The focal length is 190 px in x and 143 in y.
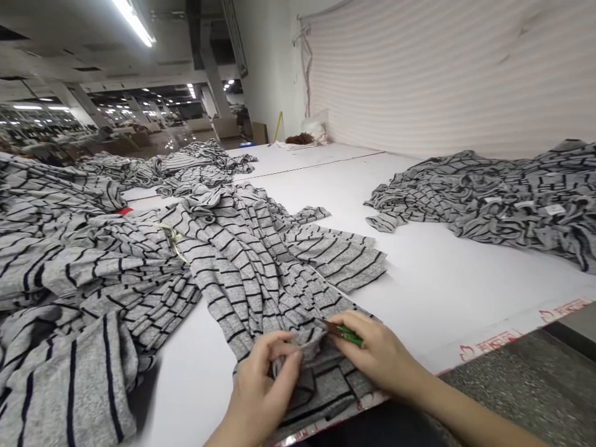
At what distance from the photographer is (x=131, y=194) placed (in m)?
1.130

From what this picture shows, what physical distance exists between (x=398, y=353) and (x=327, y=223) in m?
0.488

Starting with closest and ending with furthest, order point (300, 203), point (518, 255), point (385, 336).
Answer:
point (385, 336) < point (518, 255) < point (300, 203)

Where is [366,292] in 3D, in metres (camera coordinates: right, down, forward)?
(0.149, 0.204, 0.444)

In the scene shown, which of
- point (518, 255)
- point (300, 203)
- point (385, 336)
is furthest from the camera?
point (300, 203)

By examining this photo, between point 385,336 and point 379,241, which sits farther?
point 379,241

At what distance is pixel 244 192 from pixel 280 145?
1.593 m

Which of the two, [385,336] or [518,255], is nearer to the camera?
[385,336]

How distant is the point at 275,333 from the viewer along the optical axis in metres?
0.243

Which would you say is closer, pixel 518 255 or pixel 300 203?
pixel 518 255

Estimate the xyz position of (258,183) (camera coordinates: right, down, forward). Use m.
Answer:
(-0.232, -0.302, 1.085)

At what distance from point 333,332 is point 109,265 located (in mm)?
425

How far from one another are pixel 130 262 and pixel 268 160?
1358 mm

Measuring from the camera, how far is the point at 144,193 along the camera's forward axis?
112.4 cm

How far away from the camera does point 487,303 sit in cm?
42.3

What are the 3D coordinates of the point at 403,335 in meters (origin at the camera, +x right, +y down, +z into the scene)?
(0.189, 0.267, 0.366)

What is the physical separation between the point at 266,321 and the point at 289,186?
2.792 feet

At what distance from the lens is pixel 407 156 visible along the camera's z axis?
131.2 centimetres

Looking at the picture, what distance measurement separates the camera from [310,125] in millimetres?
1865

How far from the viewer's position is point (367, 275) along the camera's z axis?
459 mm

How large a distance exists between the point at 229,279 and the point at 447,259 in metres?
0.535

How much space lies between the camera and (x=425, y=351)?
0.346 metres

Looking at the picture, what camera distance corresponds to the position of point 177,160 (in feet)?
3.964
